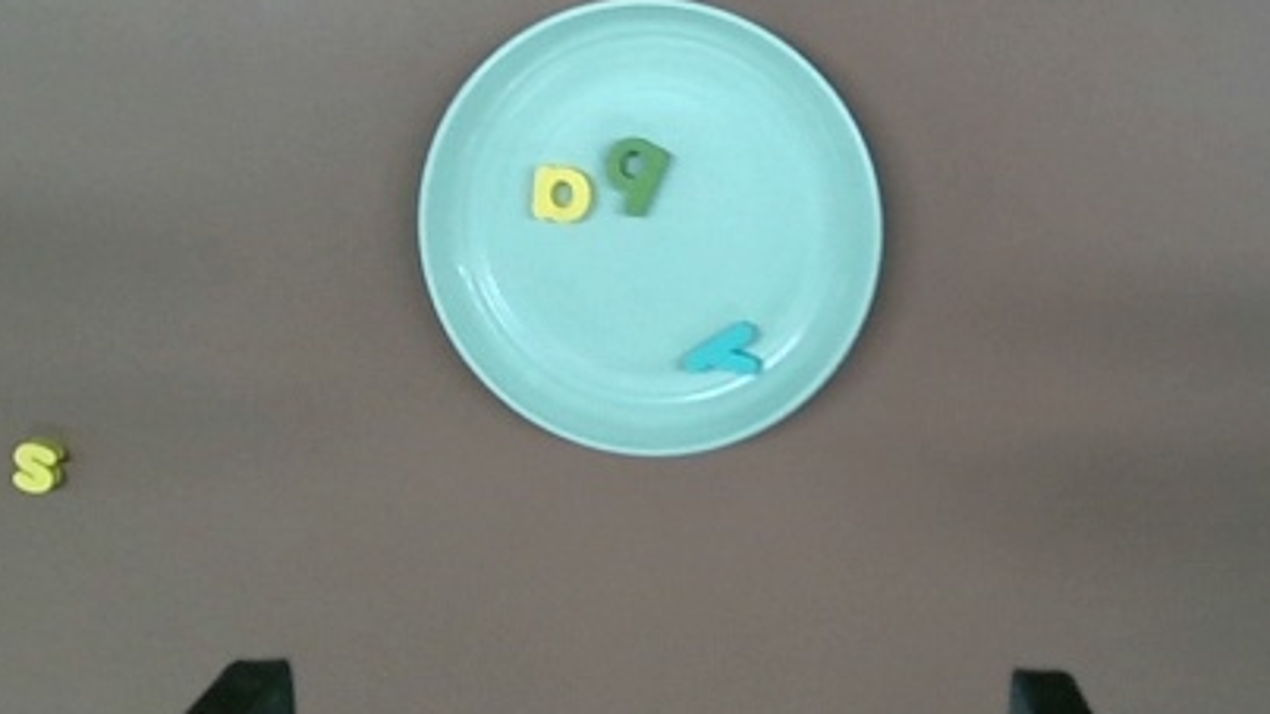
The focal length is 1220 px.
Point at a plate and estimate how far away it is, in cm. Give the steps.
Position in the image: (649, 184)
Edges: (419, 226), (881, 226)
Size in pixels = 881 - 419 = 462 px
Physical size: about 19.9 cm
Distance from the camera = focal length * physical size / size in pixels = 1220 * 19.9 / 462 = 52.5 cm
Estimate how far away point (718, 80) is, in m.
0.525
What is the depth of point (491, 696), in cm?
59.4
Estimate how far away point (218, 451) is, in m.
0.576
